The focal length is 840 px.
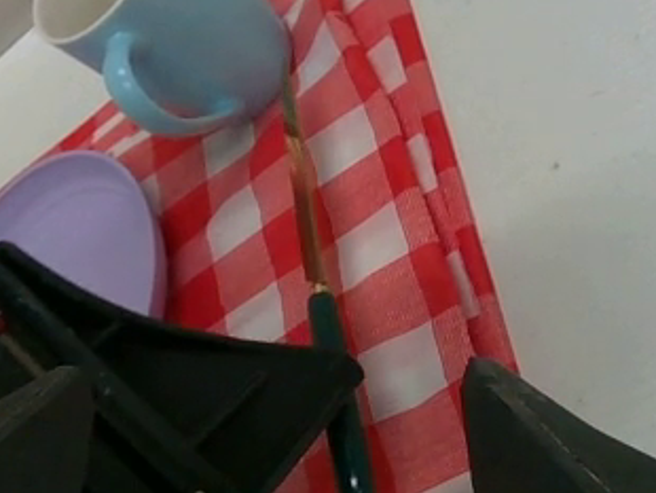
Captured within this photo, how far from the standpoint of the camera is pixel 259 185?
0.383 m

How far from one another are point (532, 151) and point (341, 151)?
8.1 cm

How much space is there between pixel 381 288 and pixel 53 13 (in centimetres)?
19.6

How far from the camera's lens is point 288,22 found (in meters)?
0.419

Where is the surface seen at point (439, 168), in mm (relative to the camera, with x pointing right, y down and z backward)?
(44, -31, -339)

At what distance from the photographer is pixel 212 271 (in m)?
0.384

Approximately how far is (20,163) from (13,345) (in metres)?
0.369

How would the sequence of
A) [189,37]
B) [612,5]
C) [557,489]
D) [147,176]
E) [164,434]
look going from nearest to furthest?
[557,489]
[164,434]
[612,5]
[189,37]
[147,176]

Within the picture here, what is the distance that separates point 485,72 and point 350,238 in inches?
3.46

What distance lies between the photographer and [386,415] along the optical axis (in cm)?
29.1

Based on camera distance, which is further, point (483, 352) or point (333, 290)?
point (333, 290)

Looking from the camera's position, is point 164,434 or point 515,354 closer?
point 164,434

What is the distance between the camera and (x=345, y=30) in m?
0.379

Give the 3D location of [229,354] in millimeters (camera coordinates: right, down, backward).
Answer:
(-30, 32, -250)

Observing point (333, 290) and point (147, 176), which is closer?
point (333, 290)

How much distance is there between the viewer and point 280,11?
0.425 m

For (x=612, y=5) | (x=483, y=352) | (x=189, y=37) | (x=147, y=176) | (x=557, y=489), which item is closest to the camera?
(x=557, y=489)

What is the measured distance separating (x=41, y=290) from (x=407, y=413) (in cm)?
13.1

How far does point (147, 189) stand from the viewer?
1.454ft

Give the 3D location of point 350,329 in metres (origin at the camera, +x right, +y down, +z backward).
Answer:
(0.008, 0.031, -0.317)

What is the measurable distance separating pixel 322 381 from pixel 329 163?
12.8cm

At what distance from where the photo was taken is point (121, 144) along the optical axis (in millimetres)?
470

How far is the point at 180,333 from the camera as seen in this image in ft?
0.788
